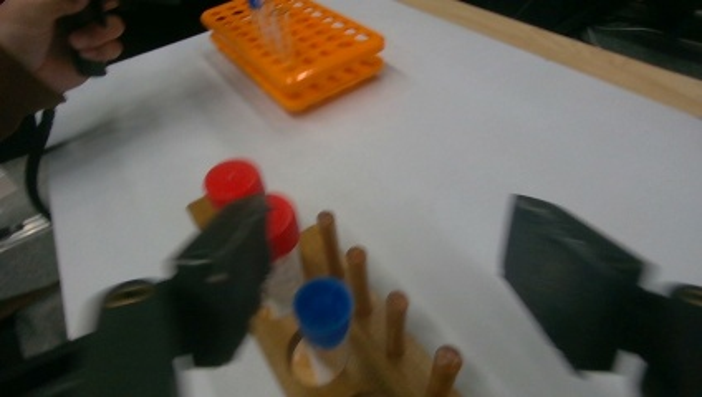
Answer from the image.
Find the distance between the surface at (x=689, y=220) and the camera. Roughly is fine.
24 centimeters
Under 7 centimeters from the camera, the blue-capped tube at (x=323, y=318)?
no
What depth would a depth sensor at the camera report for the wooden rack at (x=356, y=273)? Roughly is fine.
17 centimeters
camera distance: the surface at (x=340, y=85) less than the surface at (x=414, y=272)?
no
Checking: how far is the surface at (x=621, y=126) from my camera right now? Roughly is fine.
31 centimeters
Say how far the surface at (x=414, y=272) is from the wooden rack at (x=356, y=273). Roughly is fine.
8 centimeters
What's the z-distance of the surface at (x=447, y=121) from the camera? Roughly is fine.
34 centimeters
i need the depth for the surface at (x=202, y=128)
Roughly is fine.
38 centimeters
